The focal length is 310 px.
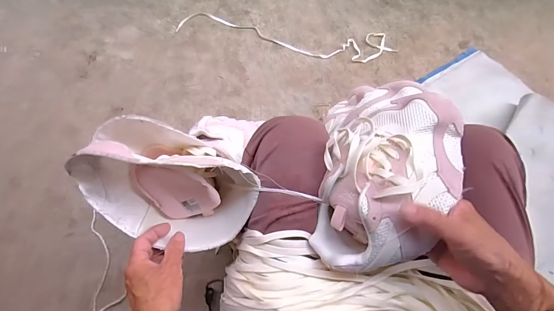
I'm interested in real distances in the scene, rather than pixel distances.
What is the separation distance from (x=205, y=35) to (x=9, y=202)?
75.8cm

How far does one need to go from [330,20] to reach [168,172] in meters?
0.856

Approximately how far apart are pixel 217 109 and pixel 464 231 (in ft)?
2.459

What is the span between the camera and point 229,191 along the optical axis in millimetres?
469

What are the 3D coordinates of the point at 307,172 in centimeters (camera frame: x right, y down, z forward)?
(3.8, 2.1, 39.5)

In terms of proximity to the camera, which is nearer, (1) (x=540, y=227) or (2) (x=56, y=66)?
(1) (x=540, y=227)

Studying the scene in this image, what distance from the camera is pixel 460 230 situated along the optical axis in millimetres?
289

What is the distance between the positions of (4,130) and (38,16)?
45.5cm

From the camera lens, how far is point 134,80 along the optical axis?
953 millimetres

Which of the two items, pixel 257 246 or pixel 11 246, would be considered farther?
pixel 11 246

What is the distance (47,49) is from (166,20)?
402 millimetres

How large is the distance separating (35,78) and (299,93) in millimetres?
834

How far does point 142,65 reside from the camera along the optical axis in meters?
0.979

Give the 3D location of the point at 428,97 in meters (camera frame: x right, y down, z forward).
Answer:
(0.185, -0.072, 0.384)

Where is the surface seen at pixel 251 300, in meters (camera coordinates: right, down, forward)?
(-0.029, 0.168, 0.370)

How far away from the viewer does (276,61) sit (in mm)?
970

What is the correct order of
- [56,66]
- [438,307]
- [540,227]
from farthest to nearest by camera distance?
[56,66] > [540,227] > [438,307]

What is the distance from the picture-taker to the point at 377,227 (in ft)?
1.072

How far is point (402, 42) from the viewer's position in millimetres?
980

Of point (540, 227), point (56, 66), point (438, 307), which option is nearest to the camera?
point (438, 307)

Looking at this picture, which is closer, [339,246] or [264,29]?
[339,246]

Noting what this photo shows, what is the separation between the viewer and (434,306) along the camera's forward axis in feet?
1.162

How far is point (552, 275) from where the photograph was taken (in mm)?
748
